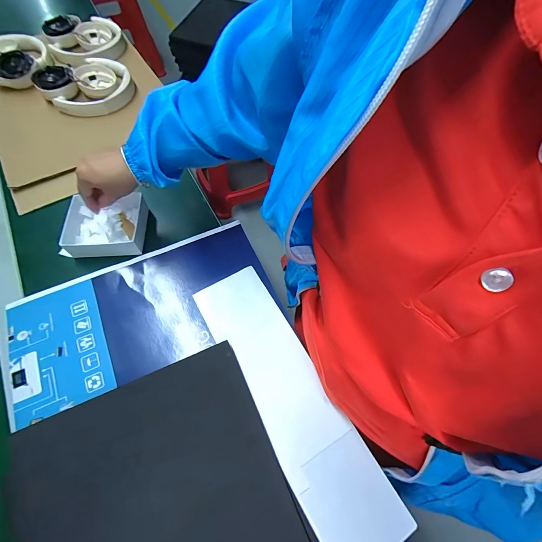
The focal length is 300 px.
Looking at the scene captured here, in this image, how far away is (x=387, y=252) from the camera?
17.6 centimetres

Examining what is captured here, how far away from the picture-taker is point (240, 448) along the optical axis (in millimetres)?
344

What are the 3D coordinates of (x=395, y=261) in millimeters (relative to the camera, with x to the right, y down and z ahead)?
(72, -6, 174)

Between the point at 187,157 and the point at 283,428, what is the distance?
1.141 ft

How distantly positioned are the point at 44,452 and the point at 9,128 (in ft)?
2.084

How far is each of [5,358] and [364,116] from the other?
49.1 cm

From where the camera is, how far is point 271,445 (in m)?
0.349

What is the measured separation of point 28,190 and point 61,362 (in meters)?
0.303

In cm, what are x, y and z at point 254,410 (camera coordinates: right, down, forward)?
(-2.0, 16.9, 36.5)

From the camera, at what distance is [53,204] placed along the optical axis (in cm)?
49.5

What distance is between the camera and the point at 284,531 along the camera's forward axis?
30.6cm

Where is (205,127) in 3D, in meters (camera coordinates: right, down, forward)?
(-0.069, -0.152, 0.321)

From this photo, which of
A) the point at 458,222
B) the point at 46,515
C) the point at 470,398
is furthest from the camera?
the point at 46,515

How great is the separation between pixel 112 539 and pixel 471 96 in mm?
446

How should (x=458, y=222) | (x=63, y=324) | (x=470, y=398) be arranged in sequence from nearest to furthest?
(x=458, y=222)
(x=470, y=398)
(x=63, y=324)

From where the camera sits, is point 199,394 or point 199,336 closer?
point 199,394

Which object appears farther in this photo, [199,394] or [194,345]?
[194,345]

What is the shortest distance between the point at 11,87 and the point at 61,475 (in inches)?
27.45

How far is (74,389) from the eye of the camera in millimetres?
374

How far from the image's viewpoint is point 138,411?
13.60 inches

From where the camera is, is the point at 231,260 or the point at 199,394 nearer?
the point at 199,394

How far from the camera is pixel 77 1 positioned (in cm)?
78.9

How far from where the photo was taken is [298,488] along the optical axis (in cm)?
33.6
